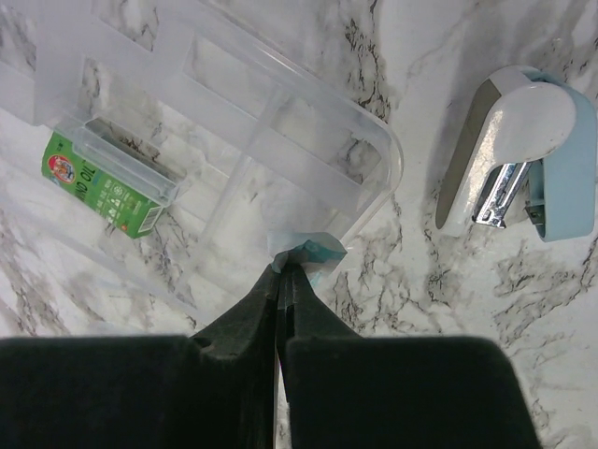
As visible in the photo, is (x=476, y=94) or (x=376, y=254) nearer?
(x=476, y=94)

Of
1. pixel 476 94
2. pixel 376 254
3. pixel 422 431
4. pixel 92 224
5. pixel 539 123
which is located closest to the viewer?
pixel 422 431

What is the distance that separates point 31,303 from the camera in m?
0.31

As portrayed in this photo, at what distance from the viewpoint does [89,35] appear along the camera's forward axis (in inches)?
6.41

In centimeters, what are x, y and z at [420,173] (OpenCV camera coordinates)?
(5.3, -2.3, 16.1)

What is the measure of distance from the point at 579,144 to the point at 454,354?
120mm

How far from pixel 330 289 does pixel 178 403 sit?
18.6 centimetres

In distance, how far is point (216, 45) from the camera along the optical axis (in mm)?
152

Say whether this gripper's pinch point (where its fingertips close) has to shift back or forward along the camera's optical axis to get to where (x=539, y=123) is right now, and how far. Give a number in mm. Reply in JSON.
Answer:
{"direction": "back", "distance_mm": 35}

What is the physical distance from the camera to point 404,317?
0.21m

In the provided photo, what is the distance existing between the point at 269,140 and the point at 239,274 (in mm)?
92

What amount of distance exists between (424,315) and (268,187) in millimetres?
113

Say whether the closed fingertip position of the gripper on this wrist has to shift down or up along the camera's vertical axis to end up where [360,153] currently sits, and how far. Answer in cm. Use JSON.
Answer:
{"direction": "up", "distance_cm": 5.0}

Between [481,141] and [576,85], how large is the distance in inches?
1.73

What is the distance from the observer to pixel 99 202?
186 mm

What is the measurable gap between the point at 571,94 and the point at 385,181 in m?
0.07

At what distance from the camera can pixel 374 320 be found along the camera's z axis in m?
0.22

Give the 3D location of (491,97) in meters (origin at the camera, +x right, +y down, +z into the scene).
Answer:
(0.063, -0.042, 0.121)

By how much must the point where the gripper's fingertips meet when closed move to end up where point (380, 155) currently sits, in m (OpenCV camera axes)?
(0.042, -0.049, 0.012)

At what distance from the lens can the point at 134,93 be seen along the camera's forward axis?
173 mm

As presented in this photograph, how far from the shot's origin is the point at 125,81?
0.17m

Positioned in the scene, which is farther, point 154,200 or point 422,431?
point 154,200

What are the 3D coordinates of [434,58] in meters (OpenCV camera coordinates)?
(0.049, -0.062, 0.135)

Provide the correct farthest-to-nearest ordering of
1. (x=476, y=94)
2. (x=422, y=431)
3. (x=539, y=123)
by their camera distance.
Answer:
(x=476, y=94) > (x=539, y=123) > (x=422, y=431)

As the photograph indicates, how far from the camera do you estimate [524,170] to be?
12.9 centimetres

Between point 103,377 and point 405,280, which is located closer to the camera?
point 103,377

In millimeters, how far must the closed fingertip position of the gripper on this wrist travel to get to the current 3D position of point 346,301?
80
